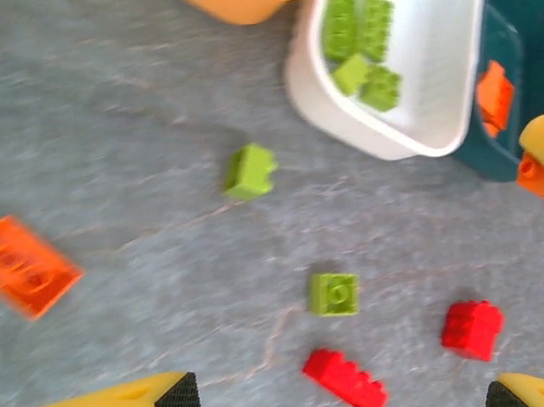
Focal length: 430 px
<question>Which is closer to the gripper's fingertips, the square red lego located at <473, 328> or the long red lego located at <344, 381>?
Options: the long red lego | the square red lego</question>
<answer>the long red lego</answer>
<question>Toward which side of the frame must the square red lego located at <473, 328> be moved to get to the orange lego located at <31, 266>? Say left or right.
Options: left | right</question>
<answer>left</answer>
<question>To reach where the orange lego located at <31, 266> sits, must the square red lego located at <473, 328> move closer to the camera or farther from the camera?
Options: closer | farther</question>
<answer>closer</answer>
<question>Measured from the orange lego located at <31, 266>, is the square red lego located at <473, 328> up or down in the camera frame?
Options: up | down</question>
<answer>down</answer>
